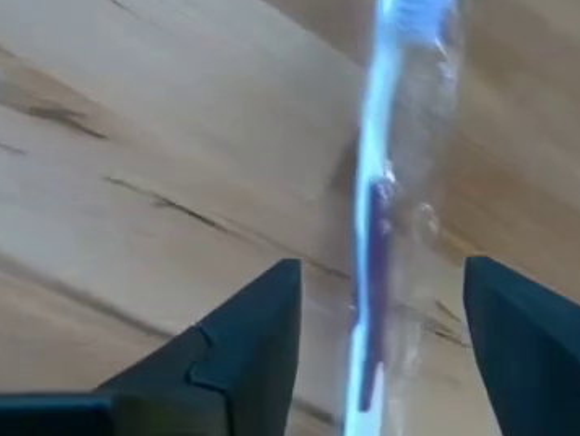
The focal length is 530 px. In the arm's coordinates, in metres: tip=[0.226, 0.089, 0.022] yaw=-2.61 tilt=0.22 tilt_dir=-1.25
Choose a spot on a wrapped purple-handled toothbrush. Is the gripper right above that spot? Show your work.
Wrapped purple-handled toothbrush: pixel (384, 186)
Spot straight below the gripper: (375, 234)
Error right in the image ≈ 0.003 m
Error up in the image ≈ 0.012 m
Image right, in the arm's axes = (cos(yaw), sin(yaw)) = (cos(-2.61), sin(-2.61)) = (-0.862, -0.507)
Image up, in the arm's axes = (-sin(yaw), cos(yaw)) = (0.507, -0.862)
Move = error right × image right + error up × image up = 0.003 × (-0.862, -0.507) + 0.012 × (0.507, -0.862) = (0.003, -0.012) m
New position = tip + move = (0.226, 0.089) + (0.003, -0.012) = (0.229, 0.077) m
Distance to move = √(0.003² + (-0.012)²) = 0.012 m
Lined up (within 0.02 m)? 0.012 < 0.02, so yes
